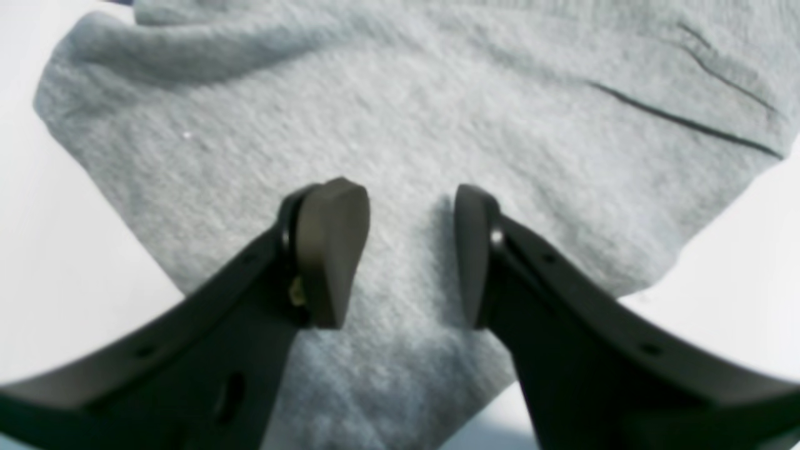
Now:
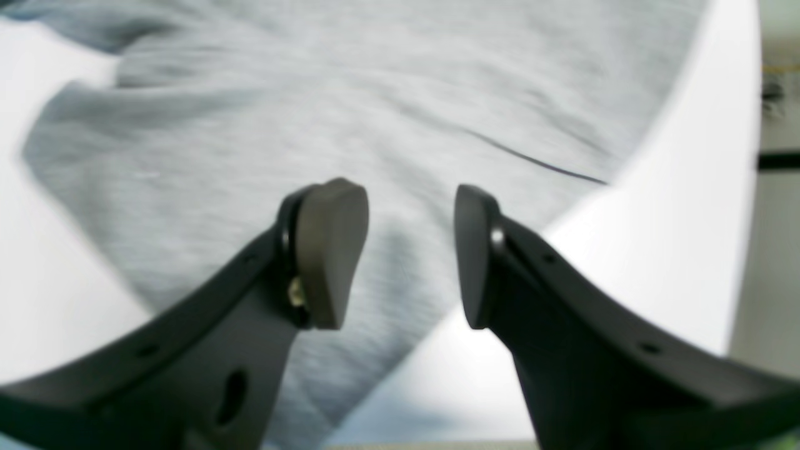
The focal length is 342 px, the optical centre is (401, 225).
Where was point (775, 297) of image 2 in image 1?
out of view
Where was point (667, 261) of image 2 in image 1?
out of view
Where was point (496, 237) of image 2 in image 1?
on the gripper
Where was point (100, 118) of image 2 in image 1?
[126, 66]
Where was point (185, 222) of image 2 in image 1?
[231, 198]
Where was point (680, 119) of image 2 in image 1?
out of view
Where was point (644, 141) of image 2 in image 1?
out of view
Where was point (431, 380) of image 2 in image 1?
hidden
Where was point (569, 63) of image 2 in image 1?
out of view
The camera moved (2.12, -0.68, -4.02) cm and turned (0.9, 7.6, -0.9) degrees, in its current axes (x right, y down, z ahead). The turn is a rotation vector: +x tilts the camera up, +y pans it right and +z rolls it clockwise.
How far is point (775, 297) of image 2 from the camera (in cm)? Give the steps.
Match in image 1: out of view, so can't triangulate
Depth by eye: about 92.7 cm
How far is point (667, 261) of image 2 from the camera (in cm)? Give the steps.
Match in image 1: out of view, so can't triangulate
Depth by eye: about 20.8 cm
